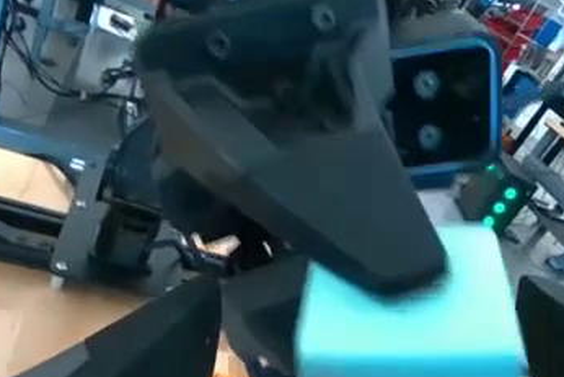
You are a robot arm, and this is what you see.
Determine how far the end effector tips are from the block at column 411, row 361. Give it in millimetres.
Answer: It measures 26 millimeters.
